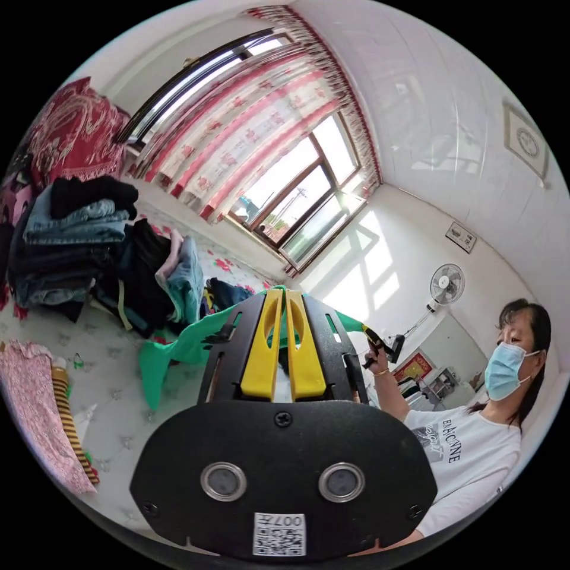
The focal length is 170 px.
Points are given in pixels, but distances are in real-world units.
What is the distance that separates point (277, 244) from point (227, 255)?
973mm

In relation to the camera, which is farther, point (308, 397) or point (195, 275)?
point (195, 275)

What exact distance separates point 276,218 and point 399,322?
91.60 inches

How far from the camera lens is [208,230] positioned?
1.751m

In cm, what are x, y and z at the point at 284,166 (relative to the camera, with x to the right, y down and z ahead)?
(-2.9, -165.7, 189.0)

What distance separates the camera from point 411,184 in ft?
6.278

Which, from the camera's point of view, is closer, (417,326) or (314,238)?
(417,326)

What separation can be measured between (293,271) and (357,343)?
1.537m

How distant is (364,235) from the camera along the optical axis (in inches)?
95.98

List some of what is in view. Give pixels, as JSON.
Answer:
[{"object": "stacked clothes", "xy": [72, 238]}, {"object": "bed", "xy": [113, 380]}]

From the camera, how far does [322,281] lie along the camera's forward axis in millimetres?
2646

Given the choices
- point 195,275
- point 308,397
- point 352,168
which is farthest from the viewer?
point 352,168

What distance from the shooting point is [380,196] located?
2417 millimetres

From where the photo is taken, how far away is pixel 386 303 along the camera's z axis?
6.706 feet

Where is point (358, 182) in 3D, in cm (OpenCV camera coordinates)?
(122.7, -184.5, 237.3)

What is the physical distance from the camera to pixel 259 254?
2.387m

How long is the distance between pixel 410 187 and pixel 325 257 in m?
1.934

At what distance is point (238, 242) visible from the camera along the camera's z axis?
2075mm
